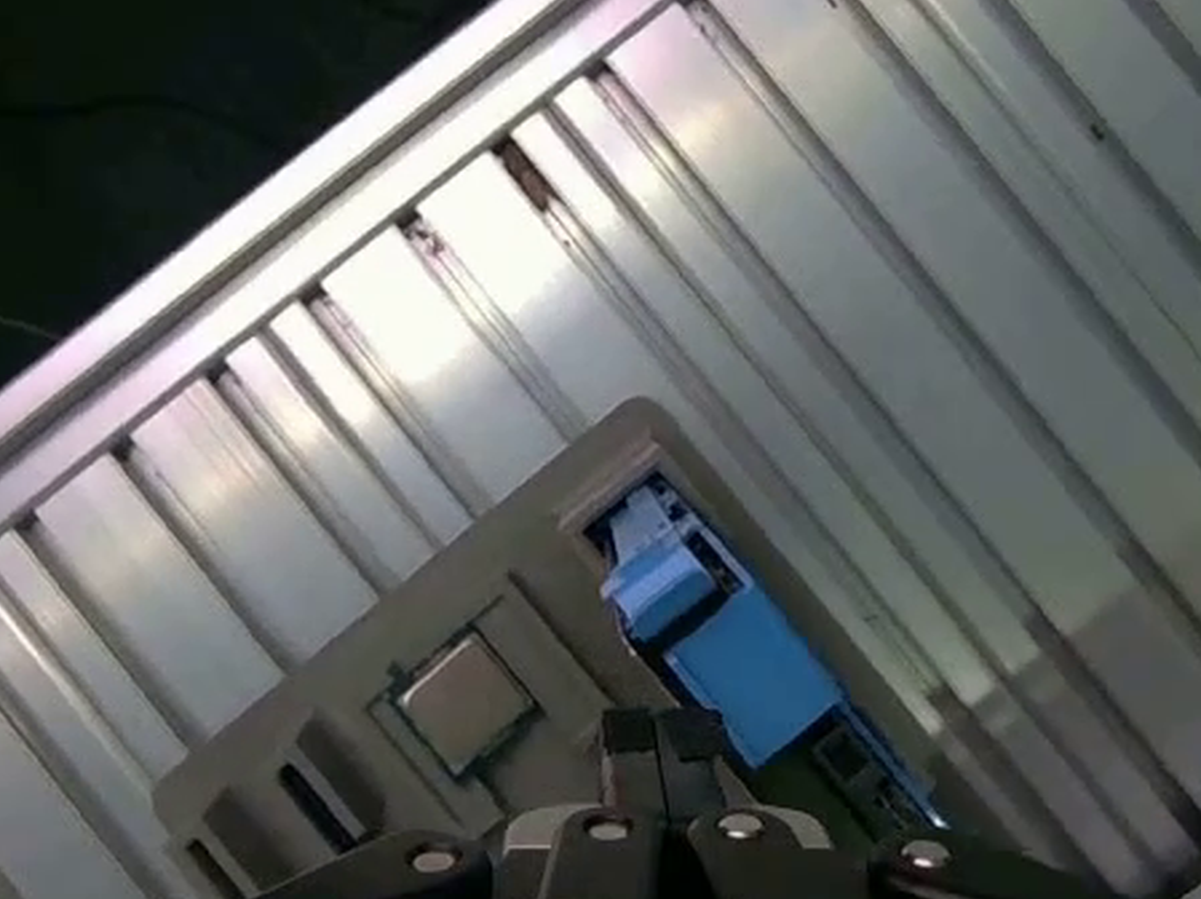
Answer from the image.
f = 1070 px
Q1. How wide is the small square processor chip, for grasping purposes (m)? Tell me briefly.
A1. 0.032 metres, roughly.

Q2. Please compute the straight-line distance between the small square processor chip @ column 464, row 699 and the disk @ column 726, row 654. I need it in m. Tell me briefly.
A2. Close to 0.162 metres.

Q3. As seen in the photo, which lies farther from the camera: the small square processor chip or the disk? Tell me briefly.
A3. The small square processor chip, by depth.

